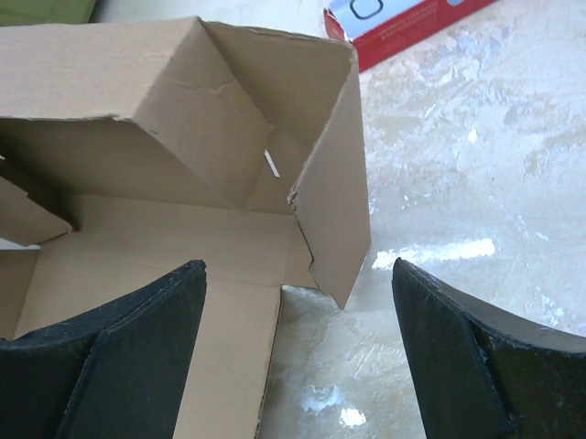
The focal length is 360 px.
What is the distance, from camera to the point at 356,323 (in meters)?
0.267

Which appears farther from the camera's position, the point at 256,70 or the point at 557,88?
the point at 557,88

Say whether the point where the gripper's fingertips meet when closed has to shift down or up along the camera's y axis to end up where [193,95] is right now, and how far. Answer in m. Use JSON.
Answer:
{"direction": "up", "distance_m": 0.066}

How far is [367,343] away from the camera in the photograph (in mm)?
262

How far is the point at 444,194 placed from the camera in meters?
0.276

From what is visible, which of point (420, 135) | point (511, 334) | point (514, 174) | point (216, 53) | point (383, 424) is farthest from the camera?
point (420, 135)

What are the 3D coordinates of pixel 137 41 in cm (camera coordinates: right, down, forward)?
(-6.0, -6.8, 13.2)

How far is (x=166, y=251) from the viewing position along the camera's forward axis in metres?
0.319

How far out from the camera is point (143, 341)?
93 mm

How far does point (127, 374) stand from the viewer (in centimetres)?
8.5

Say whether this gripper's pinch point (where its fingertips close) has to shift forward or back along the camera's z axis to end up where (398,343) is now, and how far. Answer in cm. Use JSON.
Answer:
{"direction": "forward", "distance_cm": 10.8}

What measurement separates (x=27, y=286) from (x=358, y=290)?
31.6 centimetres

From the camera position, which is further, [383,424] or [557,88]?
[557,88]

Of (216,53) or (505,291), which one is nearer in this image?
(216,53)

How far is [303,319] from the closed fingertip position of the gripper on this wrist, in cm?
13.9

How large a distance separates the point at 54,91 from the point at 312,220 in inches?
4.06

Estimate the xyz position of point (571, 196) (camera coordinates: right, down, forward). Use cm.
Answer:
(19.5, -2.1, 25.5)

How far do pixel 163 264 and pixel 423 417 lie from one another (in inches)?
10.18

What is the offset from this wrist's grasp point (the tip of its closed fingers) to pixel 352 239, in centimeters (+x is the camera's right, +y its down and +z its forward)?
(3.3, -0.9, 6.7)

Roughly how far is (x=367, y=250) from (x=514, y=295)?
0.345 ft

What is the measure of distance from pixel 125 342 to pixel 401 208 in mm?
234

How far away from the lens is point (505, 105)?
0.928ft

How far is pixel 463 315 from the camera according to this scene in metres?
0.088

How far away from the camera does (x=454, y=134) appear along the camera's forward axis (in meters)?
0.286

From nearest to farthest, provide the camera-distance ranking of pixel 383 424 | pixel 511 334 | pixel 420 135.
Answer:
pixel 511 334 < pixel 383 424 < pixel 420 135

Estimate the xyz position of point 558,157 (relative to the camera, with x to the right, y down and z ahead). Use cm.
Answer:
(19.2, -5.0, 26.4)

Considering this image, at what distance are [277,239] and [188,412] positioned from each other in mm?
153
